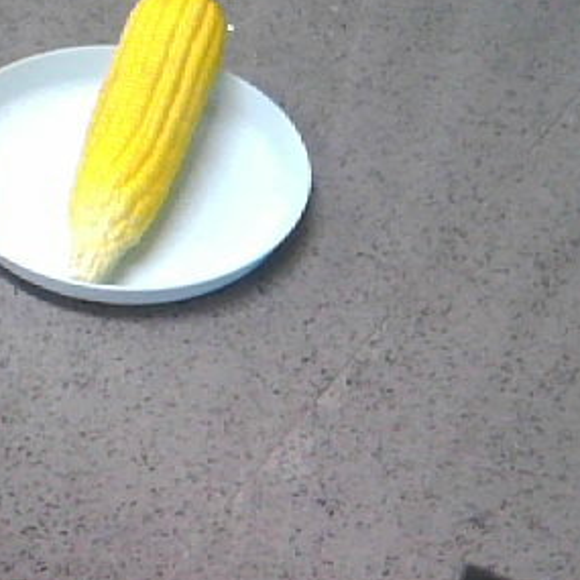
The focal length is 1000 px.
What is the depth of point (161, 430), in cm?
41.9
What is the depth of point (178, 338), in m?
0.450
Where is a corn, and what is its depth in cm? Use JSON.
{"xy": [163, 70], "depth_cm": 47.9}
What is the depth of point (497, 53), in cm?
60.8
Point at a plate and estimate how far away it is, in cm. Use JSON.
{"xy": [9, 141], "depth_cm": 51.5}
